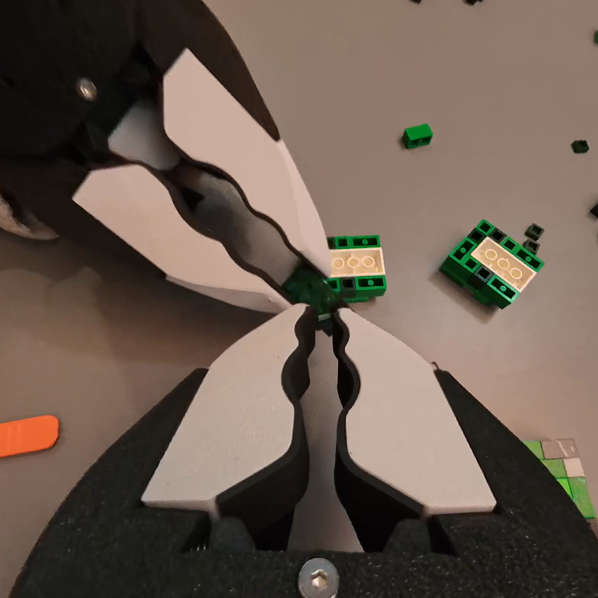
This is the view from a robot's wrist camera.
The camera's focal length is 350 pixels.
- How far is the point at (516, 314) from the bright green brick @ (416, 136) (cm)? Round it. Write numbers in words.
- thirteen centimetres
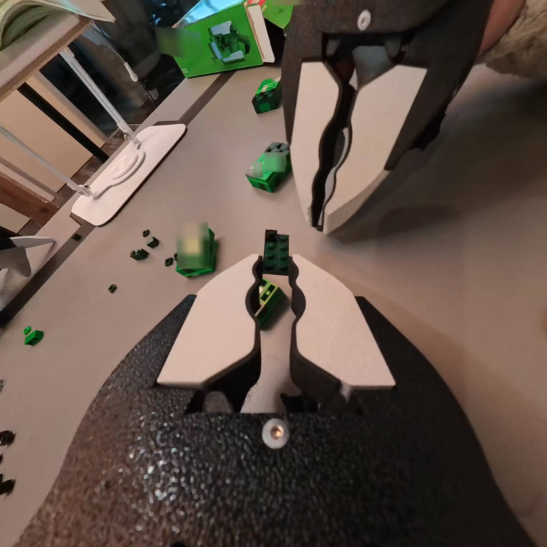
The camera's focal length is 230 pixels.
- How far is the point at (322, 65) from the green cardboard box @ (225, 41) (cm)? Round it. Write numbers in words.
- forty-one centimetres
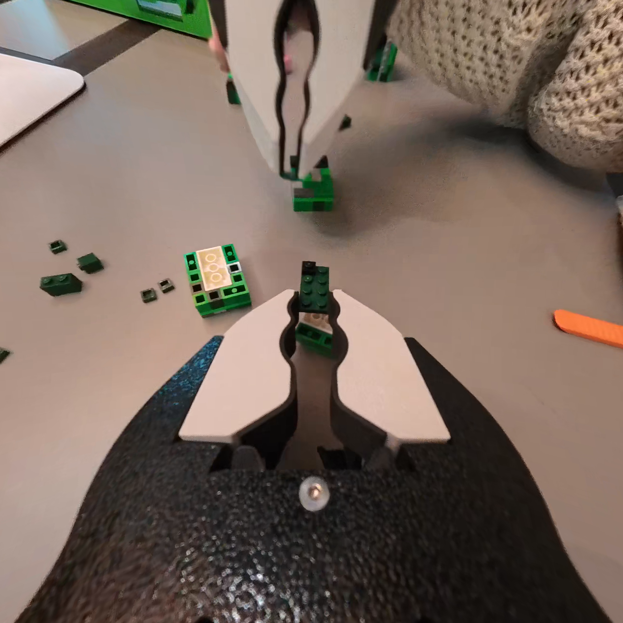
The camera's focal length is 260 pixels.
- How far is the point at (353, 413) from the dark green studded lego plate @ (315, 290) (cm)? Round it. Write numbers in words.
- eight centimetres
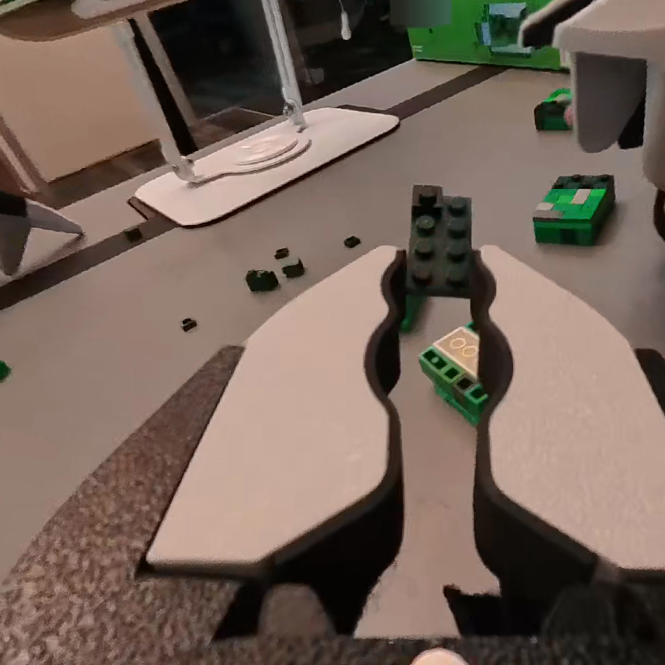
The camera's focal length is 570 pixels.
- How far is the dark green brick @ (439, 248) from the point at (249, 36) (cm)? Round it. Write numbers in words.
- four hundred twenty-six centimetres
